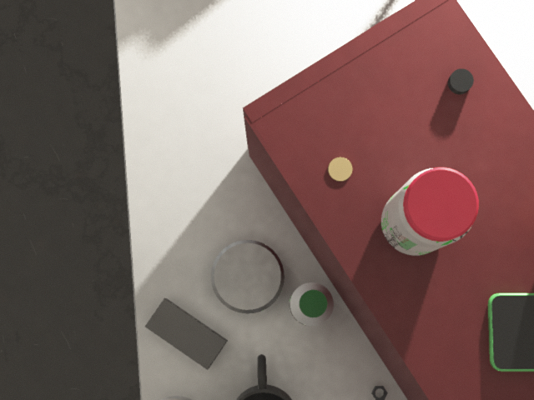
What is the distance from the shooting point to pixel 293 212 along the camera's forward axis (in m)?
0.982

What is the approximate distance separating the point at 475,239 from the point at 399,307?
9.8 cm

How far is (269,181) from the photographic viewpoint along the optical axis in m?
1.034

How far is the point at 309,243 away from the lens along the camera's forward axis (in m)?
1.030

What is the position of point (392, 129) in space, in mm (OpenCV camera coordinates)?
(123, -69, 871)

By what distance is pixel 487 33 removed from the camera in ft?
3.610

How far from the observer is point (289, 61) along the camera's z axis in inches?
43.16

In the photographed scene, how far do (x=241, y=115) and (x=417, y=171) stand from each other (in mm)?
294

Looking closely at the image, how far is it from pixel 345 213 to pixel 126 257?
958 millimetres

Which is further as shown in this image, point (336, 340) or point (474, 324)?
point (336, 340)

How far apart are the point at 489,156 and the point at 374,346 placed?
0.284 m

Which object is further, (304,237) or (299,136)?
(304,237)

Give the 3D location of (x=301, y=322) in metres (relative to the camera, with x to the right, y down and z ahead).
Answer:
(0.038, 0.135, 0.982)

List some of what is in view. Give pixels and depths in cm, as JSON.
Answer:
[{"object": "jar", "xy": [430, 212], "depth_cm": 71.7}, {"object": "mug", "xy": [263, 386], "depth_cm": 97.6}]

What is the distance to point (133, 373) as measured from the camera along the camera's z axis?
1717 millimetres

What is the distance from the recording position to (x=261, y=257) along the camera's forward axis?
3.377ft

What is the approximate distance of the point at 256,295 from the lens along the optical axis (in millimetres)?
1023

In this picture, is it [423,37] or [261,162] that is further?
[261,162]
